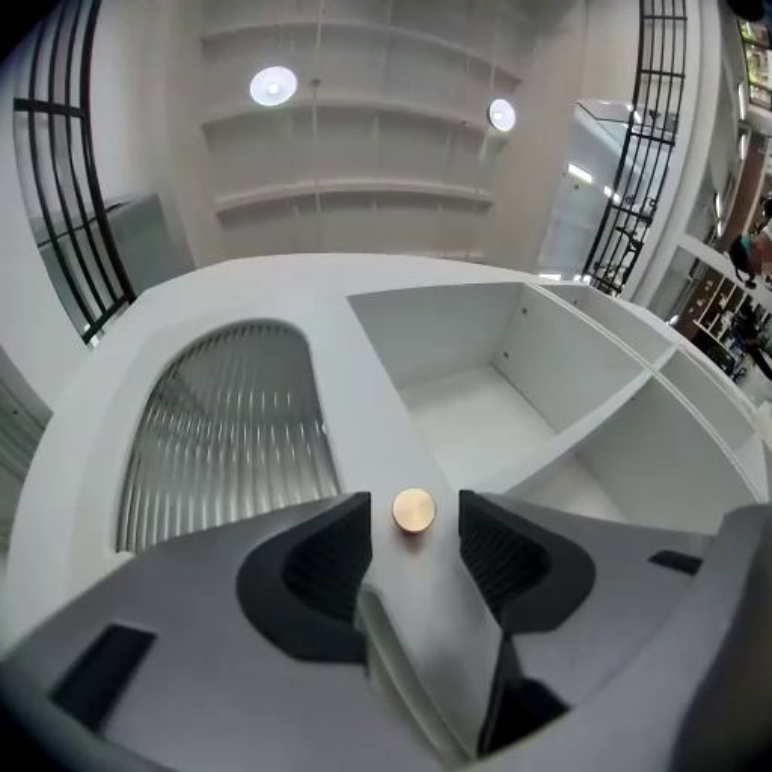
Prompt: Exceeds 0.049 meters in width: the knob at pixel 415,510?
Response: No.

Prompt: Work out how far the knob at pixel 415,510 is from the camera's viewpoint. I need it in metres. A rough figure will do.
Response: About 0.10 meters.

